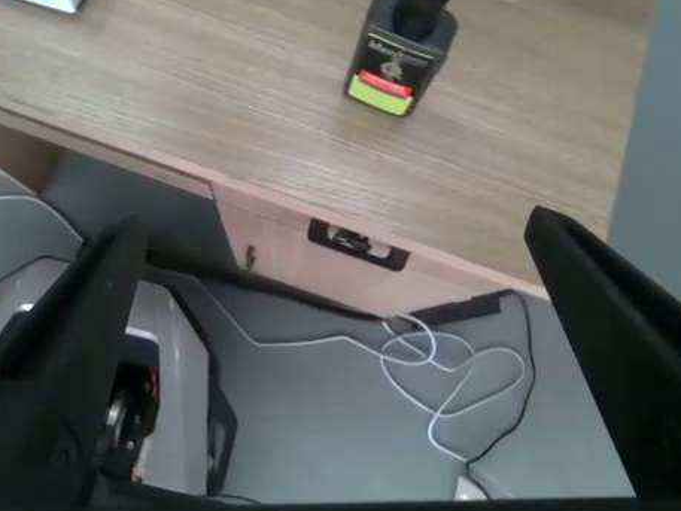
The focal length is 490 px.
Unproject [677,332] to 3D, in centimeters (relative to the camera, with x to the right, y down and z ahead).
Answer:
(5.6, 1.3, 8.6)

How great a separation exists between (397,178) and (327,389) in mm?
762

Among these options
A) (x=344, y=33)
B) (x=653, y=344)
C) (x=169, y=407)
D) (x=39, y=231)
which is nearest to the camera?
(x=653, y=344)

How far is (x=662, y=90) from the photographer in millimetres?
1414

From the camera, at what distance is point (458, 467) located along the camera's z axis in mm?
1113

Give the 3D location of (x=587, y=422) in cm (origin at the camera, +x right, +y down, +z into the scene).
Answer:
(57.1, 38.9, 118.2)

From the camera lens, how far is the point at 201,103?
41.1 cm

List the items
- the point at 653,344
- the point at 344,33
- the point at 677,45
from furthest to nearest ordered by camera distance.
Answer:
the point at 677,45, the point at 344,33, the point at 653,344

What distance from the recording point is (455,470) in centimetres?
111.1

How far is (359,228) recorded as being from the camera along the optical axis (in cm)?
43.0

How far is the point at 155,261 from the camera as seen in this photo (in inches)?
42.57

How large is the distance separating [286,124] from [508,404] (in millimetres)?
958

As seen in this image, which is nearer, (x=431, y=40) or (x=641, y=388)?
(x=641, y=388)

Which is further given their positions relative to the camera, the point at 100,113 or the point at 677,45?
the point at 677,45

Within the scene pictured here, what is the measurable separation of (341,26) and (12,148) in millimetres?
793

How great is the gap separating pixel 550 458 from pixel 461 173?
958mm

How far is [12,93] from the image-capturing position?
0.384 meters

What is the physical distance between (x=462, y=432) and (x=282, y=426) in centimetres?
40.6

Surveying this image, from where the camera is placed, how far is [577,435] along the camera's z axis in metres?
1.171

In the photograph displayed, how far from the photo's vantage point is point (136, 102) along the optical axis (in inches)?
15.79

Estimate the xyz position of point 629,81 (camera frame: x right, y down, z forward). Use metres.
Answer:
(0.284, -0.173, 0.503)

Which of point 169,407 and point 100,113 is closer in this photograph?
point 100,113

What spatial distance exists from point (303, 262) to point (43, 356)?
0.662 m
